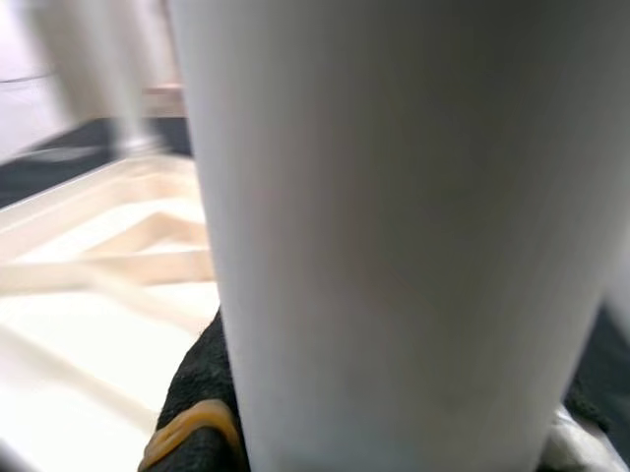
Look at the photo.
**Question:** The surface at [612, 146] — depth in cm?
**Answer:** 4.5 centimetres

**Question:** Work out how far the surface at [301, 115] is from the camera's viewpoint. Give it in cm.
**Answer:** 4.3 centimetres

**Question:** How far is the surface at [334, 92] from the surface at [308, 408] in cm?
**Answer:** 4.6 centimetres

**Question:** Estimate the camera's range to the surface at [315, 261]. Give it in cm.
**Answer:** 5.0 centimetres

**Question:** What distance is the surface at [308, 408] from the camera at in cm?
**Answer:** 6.1 centimetres

